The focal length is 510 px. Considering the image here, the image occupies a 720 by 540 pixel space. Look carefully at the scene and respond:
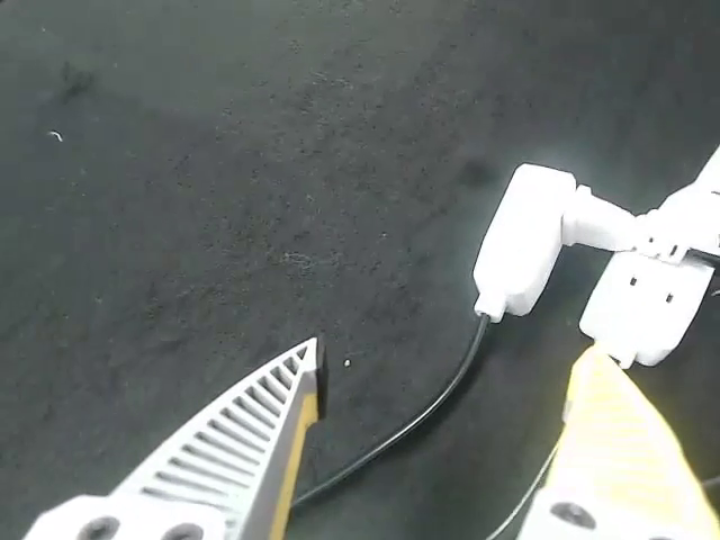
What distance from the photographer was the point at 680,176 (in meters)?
0.22

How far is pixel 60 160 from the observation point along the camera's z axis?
0.27m

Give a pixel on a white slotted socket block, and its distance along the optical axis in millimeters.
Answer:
(641, 302), 172 millimeters

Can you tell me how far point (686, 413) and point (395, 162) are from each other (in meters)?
0.15

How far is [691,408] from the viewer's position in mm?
171

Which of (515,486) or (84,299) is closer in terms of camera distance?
(515,486)

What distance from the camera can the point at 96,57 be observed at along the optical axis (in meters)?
0.31

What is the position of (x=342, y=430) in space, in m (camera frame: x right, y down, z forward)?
(-0.006, 0.056, 0.180)

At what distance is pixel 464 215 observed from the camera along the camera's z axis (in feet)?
0.73

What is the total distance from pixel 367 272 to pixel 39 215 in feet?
0.54

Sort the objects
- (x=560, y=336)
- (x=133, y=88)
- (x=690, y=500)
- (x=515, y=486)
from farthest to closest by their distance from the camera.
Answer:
1. (x=133, y=88)
2. (x=560, y=336)
3. (x=515, y=486)
4. (x=690, y=500)

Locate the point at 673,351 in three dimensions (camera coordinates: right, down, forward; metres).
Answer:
(0.112, 0.029, 0.182)

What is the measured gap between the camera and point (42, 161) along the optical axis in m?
0.27

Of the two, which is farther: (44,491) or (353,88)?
(353,88)

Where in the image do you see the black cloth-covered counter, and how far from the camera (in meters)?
(225,170), 0.250 meters

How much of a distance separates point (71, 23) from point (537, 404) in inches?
14.22

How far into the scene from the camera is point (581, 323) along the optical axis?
0.600ft

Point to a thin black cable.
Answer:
(432, 408)

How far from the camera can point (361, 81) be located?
0.27 meters

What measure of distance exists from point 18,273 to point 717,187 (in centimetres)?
27.5
